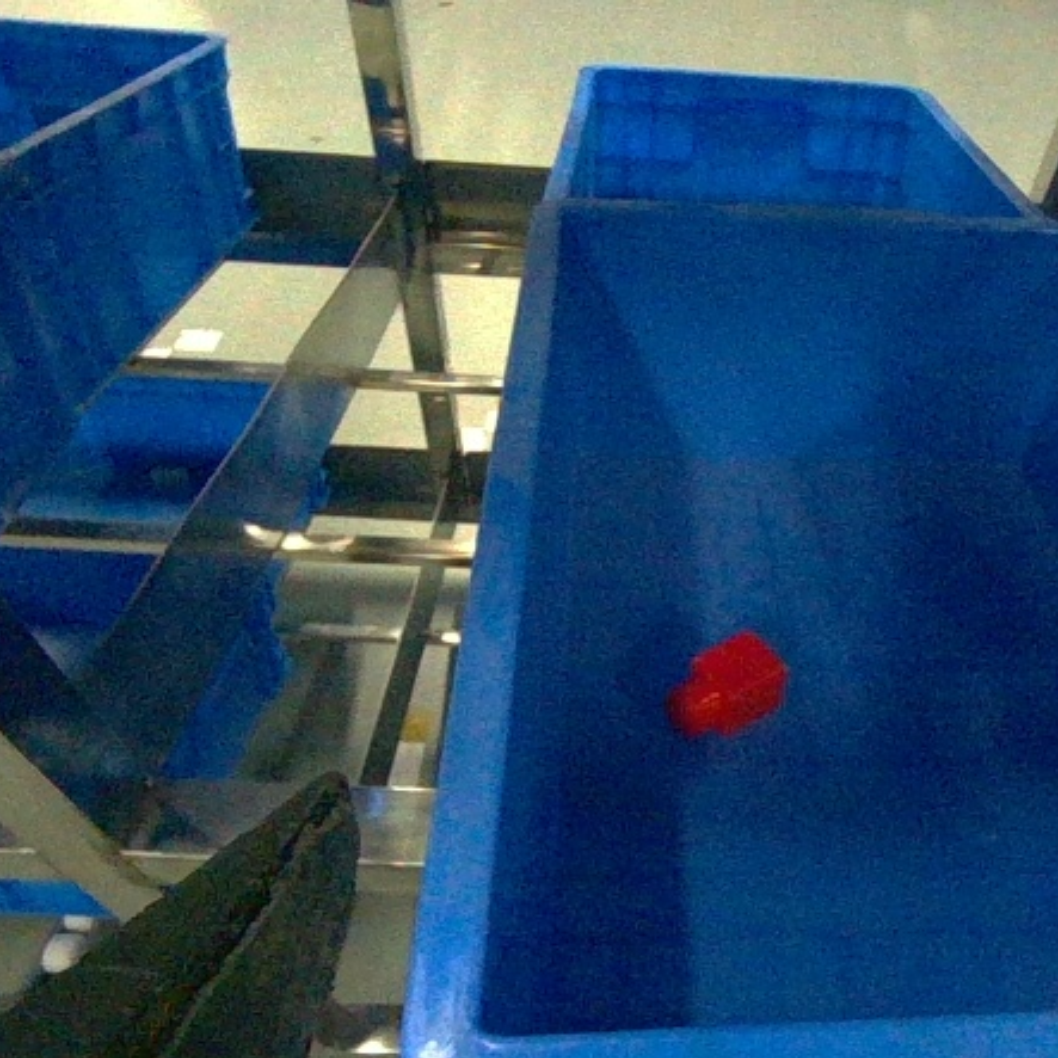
> What's the actual width across the red block at (729, 689)?
4.3cm.
> Let me know the length of the red block at (729, 689).
6.3cm.
